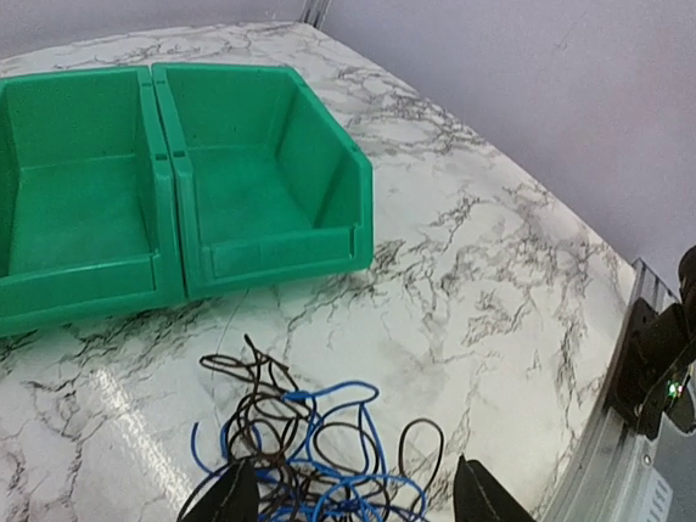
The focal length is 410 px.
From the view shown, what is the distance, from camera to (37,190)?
243 millimetres

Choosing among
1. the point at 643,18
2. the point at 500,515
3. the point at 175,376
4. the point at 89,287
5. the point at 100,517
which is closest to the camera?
the point at 500,515

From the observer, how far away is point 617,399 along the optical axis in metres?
0.286

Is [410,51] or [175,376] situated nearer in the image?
[175,376]

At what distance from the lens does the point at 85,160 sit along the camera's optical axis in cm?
27.8

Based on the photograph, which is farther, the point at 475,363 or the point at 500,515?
the point at 475,363

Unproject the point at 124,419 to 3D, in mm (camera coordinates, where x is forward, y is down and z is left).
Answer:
(178, 80, 114)

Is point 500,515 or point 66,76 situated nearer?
point 500,515

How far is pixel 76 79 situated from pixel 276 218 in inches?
7.30

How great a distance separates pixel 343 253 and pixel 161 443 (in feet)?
0.501

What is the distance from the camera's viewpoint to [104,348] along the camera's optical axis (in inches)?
7.78

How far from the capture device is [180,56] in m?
0.450

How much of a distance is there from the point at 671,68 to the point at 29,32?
0.834m

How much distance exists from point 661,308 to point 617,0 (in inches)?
16.23

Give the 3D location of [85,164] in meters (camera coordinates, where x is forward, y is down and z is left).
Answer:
(0.275, -0.077, 0.208)

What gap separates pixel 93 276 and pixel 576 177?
586mm

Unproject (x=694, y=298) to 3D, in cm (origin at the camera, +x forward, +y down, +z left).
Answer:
(26.4, 3.0, -29.6)

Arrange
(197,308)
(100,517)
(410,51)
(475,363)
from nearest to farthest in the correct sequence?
(100,517) → (197,308) → (475,363) → (410,51)

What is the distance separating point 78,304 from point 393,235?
0.789 ft

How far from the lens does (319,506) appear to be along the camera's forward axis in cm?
17.2

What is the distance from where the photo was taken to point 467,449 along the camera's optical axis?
8.94 inches

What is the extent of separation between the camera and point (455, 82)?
23.53 inches

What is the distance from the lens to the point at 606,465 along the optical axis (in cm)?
24.6
